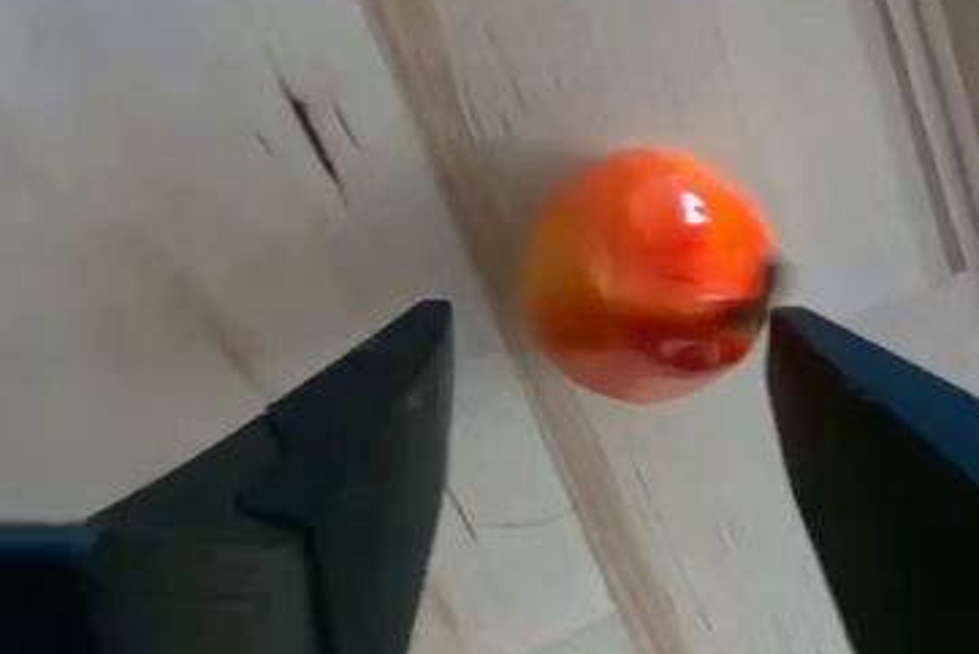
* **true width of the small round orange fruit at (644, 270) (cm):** 3.2
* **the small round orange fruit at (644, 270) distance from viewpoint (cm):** 10.5
